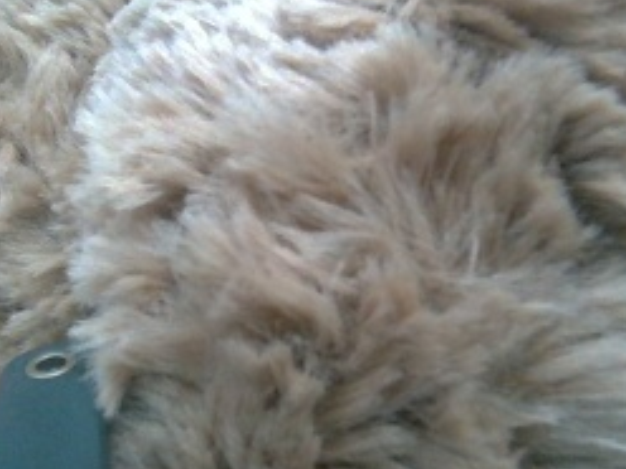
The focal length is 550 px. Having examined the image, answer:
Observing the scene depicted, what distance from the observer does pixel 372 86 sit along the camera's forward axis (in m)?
0.069

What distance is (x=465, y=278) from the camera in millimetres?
66

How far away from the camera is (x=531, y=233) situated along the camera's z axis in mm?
68

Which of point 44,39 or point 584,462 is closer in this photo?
point 584,462

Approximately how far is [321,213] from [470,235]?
18mm

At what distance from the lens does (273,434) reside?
0.066 m

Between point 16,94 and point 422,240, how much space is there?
0.077m

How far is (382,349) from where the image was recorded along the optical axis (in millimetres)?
64

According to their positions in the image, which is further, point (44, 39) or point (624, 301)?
point (44, 39)

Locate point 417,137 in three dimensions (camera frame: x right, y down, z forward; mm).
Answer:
(13, -12, 68)

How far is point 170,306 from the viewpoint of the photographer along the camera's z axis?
2.73 inches

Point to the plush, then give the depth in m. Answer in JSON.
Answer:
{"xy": [377, 182], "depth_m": 0.068}

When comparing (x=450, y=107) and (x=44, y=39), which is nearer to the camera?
(x=450, y=107)

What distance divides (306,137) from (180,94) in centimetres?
2.1

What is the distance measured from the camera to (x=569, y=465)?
0.216ft

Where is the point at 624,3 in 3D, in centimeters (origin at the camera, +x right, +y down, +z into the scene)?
(3.9, -2.9, 6.8)

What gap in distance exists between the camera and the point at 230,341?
6.6 centimetres

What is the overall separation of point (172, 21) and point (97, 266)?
0.125 feet
